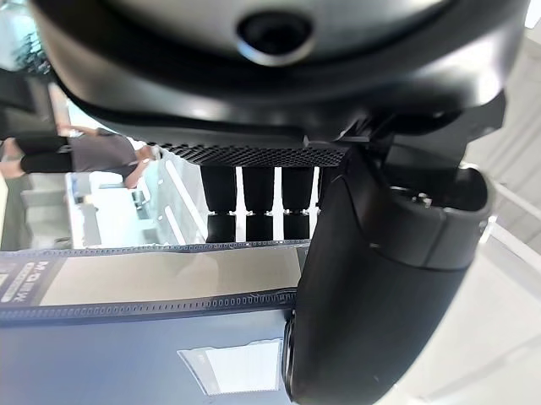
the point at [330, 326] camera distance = 2.6 in
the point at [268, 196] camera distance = 5.6 in
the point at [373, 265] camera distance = 2.1 in
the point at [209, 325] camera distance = 3.6 in
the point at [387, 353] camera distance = 2.6 in
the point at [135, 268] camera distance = 4.2 in
